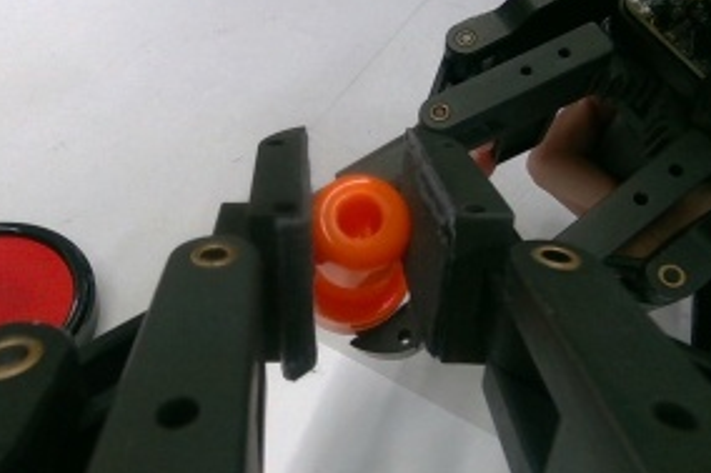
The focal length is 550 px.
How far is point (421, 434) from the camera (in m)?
0.190
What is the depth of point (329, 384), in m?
0.196
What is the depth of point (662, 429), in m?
0.050
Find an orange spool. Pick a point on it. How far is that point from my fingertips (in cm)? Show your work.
Where the fingertips would meet: at (342, 204), depth ≈ 10.8 cm
Orange spool: at (359, 208), depth ≈ 10.4 cm
Ahead = object depth - fingertip depth = 10.4 - 10.8 = -0.4 cm
Right of the fingertips ≈ 0.3 cm
Down from the fingertips ≈ 0.1 cm
Total distance = sqrt(ahead^2 + right^2 + down^2) = sqrt((-0.4)^2 + 0.3^2 + 0.1^2) = 0.5 cm
